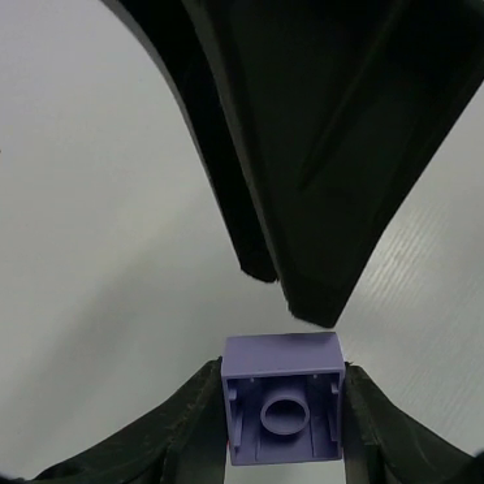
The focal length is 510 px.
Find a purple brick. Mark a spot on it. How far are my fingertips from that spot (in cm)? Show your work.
Where the fingertips would meet: pixel (286, 376), depth ≈ 14.9 cm
Purple brick: pixel (282, 377), depth ≈ 13.4 cm
Ahead = object depth − fingertip depth = 13.4 − 14.9 = -1.5 cm
Right of the fingertips ≈ 0.0 cm
Down from the fingertips ≈ -0.1 cm
Distance = √(ahead² + right² + down²) = √((-1.5)² + 0.0² + (-0.1)²) = 1.5 cm
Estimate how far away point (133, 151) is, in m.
0.420
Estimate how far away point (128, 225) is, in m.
0.400
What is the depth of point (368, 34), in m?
0.110
